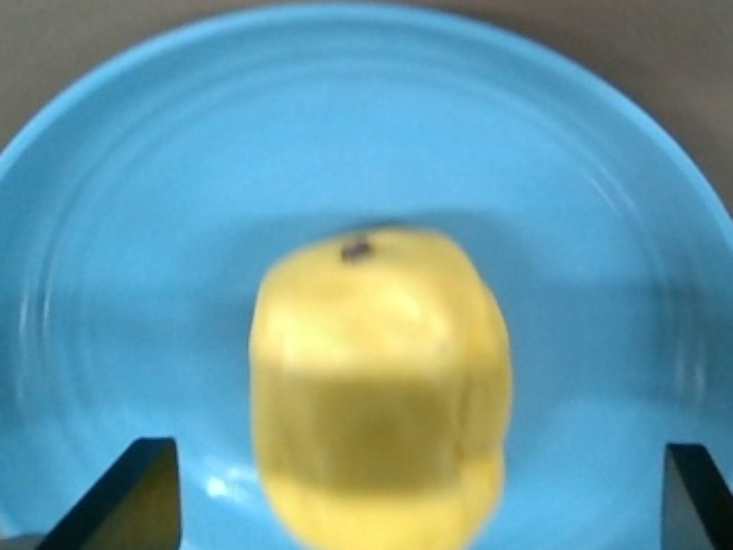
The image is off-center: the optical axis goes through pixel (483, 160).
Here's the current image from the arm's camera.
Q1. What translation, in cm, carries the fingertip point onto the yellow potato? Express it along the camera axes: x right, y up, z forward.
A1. (-1.0, 2.0, 0.4)

